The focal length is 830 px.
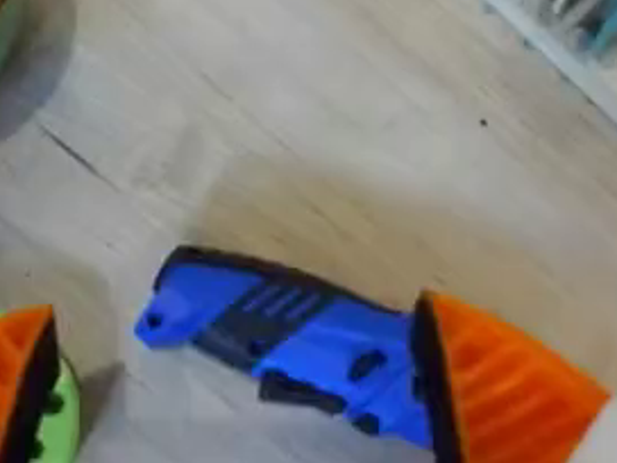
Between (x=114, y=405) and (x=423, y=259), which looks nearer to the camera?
(x=114, y=405)

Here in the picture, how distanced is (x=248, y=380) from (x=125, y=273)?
0.070 m

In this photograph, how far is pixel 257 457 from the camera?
1.129 feet

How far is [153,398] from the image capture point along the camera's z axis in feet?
1.113

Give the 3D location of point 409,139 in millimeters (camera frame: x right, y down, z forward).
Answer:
(46, -42, 397)

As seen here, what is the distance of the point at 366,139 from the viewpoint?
39.2 cm

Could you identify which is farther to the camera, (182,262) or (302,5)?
(302,5)

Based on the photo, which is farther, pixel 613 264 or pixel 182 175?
pixel 613 264

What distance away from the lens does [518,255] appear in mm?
396

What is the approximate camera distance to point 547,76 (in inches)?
16.64

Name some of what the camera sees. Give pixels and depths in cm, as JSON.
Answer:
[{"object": "screwdriver", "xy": [289, 341], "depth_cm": 32.2}]

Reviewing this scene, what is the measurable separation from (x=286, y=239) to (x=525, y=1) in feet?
0.534

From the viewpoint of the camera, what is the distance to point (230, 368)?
0.350m

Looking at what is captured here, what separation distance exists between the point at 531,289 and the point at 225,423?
0.154 metres

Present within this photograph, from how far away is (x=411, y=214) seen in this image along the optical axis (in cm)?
38.8

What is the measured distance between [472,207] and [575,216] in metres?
0.050

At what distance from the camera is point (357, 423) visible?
0.337 meters

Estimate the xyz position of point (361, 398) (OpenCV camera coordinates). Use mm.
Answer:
(20, 65, 323)
